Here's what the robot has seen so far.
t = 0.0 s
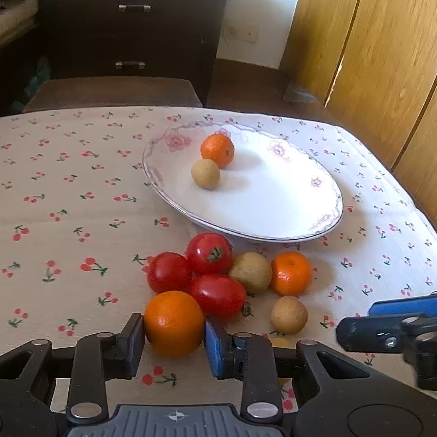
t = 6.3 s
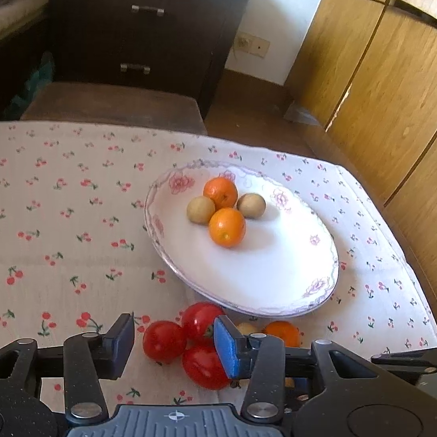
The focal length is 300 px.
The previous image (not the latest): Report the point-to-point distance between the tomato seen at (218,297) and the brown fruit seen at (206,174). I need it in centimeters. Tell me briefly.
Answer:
Straight line: 12.6 centimetres.
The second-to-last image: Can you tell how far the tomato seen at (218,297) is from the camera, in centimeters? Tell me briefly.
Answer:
Somewhere near 17.4 centimetres.
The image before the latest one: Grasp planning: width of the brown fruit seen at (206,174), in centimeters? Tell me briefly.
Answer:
About 2.6 centimetres.
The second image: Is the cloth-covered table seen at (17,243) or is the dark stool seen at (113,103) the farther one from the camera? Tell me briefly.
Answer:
The dark stool.
